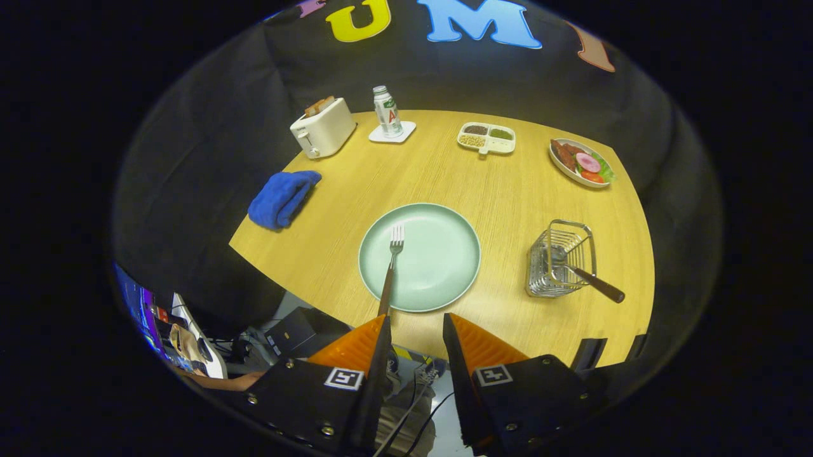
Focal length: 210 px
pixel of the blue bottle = not in view
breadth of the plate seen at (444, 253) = 8.0 inches
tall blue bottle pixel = not visible
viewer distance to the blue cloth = 16.5 inches
